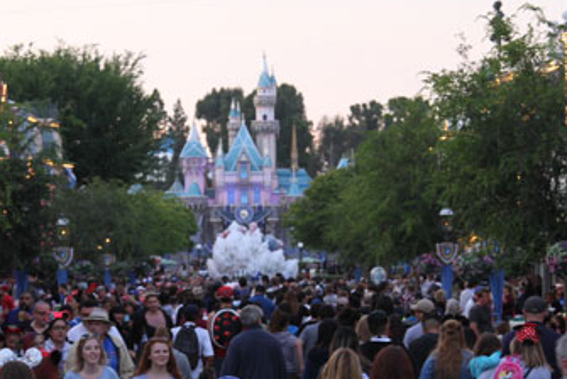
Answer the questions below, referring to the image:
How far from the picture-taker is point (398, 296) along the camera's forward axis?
42159mm

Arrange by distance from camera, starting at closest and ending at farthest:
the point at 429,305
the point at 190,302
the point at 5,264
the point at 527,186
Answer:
the point at 429,305 < the point at 190,302 < the point at 527,186 < the point at 5,264

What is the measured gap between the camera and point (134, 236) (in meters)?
69.9

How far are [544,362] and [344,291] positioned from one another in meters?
20.1

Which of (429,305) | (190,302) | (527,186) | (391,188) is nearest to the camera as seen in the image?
(429,305)

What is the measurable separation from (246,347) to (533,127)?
74.5ft

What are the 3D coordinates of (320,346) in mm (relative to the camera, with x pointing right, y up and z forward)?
(336, -1415, 14757)

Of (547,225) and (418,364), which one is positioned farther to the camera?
(547,225)

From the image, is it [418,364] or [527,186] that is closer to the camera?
[418,364]

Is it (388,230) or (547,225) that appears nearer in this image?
(547,225)

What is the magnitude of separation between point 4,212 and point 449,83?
10.3 m

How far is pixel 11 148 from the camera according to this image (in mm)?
40716

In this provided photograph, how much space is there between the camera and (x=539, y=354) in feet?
40.1

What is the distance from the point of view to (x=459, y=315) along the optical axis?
15.8 meters

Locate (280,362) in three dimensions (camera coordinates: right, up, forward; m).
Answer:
(-0.03, -1.43, 13.46)

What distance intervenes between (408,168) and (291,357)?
119ft

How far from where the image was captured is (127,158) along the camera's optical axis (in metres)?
70.7

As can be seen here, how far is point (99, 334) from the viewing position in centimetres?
1378

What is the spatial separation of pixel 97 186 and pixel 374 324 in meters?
49.9

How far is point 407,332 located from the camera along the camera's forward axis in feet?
58.7

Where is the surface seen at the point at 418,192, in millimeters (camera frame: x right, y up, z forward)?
(4292, -81, 51950)

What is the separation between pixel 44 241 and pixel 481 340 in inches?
1272

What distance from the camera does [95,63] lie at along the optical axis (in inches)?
2842
